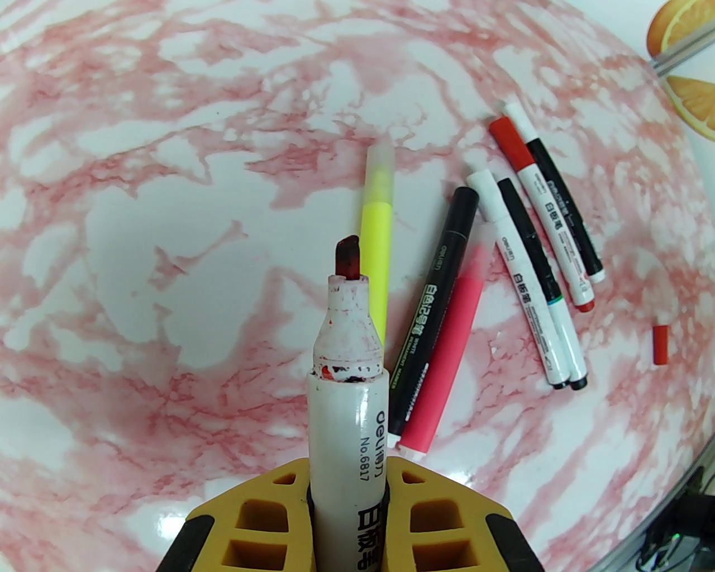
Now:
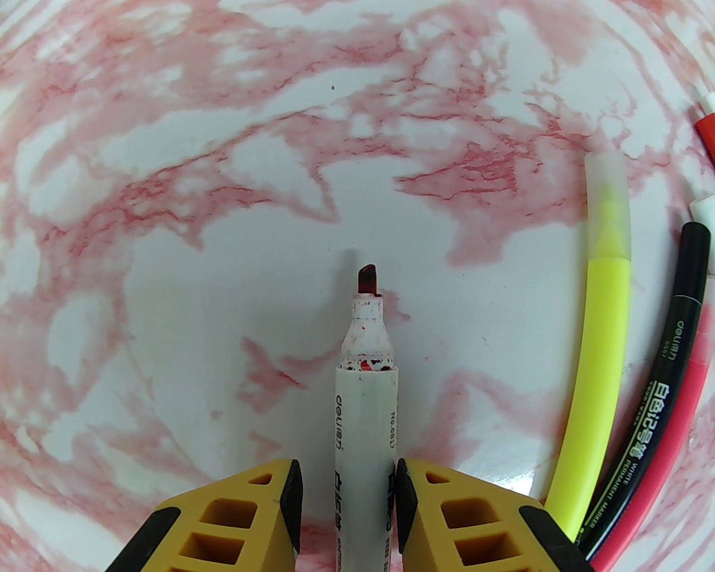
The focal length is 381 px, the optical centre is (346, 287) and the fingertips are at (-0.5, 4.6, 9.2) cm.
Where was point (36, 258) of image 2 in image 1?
[23, 204]
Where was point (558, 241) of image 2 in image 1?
[343, 197]
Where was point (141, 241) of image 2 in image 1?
[100, 193]
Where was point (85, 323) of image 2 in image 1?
[56, 243]
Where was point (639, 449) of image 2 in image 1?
[419, 328]
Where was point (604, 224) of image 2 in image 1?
[373, 184]
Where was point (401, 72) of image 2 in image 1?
[258, 104]
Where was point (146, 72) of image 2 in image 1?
[109, 93]
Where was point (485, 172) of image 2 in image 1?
[297, 160]
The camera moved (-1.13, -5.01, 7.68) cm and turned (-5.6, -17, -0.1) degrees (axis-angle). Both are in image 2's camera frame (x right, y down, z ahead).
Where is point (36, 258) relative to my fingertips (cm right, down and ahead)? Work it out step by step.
Same point in image 1: (23, 204)
Lens distortion: too large to triangulate
Estimated depth ≈ 10.4 cm
Right of the camera ≈ -11.8 cm
Down from the camera ≈ -1.1 cm
From the fingertips = (right, down, depth) − fingertips = (-11.8, -1.1, 10.4) − (-0.5, 4.6, 9.2) = (-11.3, -5.7, 1.2) cm
Would closing now pinch that exact spot? no
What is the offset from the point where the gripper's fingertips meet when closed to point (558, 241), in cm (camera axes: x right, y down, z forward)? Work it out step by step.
Same point in image 1: (343, 197)
Lens distortion: too large to triangulate
Estimated depth ≈ 10.2 cm
Right of the camera ≈ 6.5 cm
Down from the camera ≈ -1.4 cm
From the fingertips = (right, down, depth) − fingertips = (6.5, -1.4, 10.2) − (-0.5, 4.6, 9.2) = (7.0, -6.0, 1.0) cm
Would closing now pinch that exact spot? no
